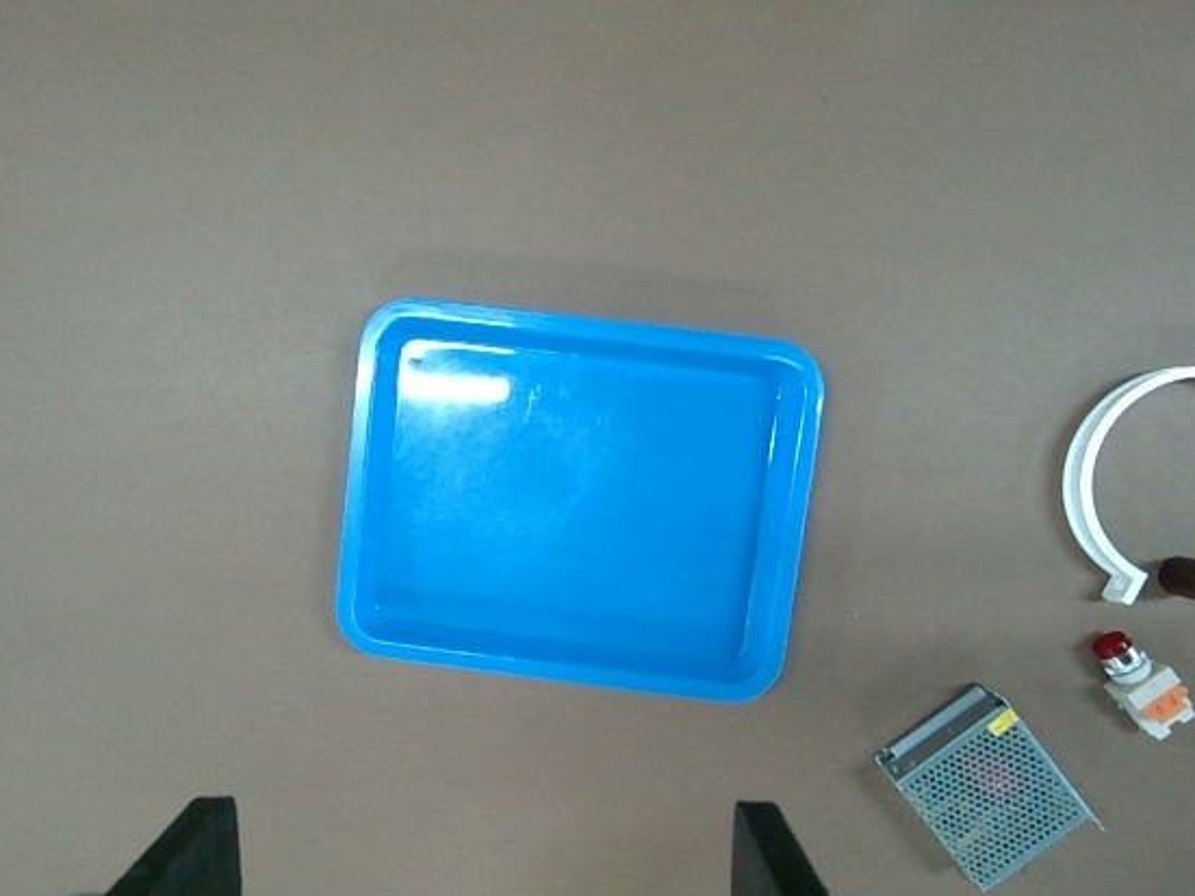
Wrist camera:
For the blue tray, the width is 33 centimeters.
